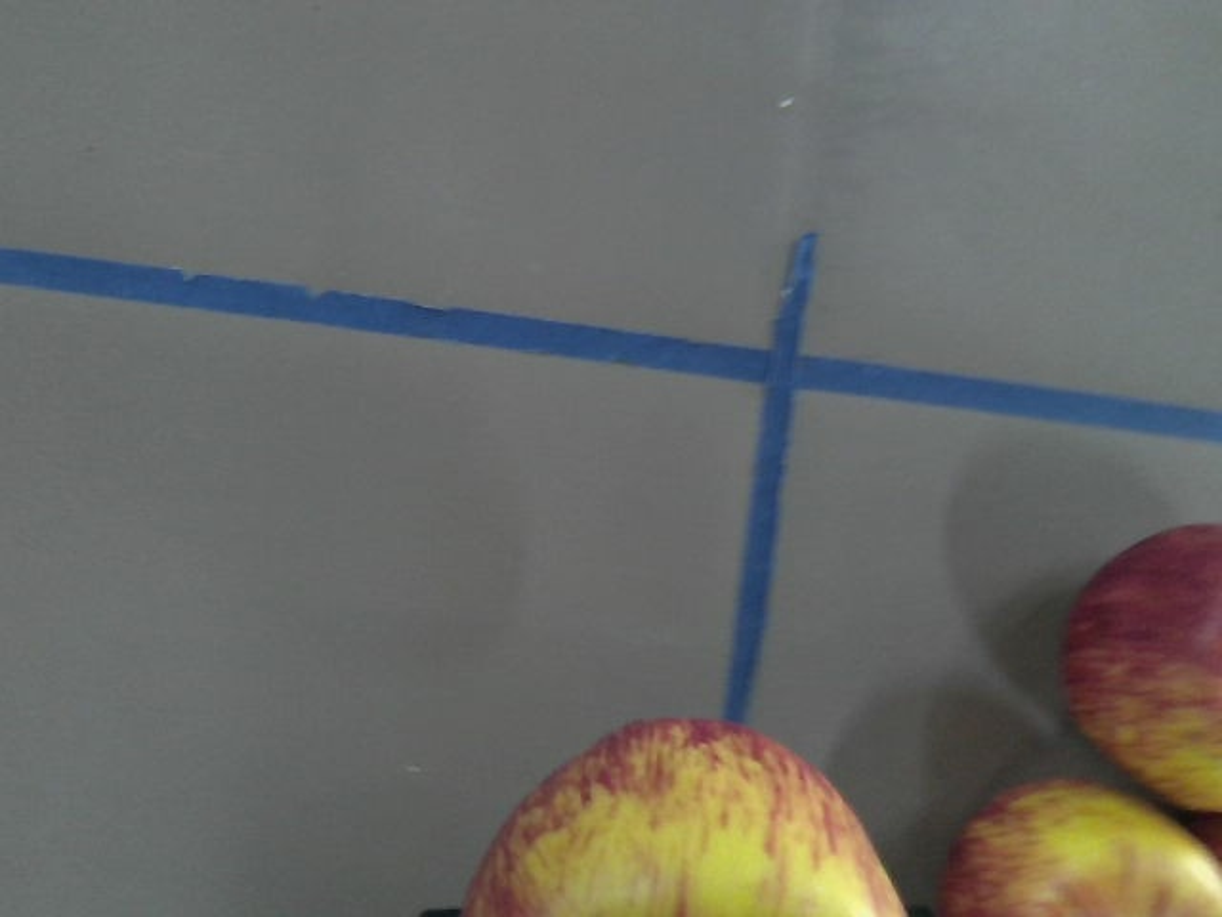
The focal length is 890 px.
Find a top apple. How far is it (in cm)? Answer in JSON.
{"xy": [1142, 635], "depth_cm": 22.0}
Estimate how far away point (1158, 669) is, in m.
0.214
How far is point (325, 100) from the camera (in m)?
0.240
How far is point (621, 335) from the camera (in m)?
0.248
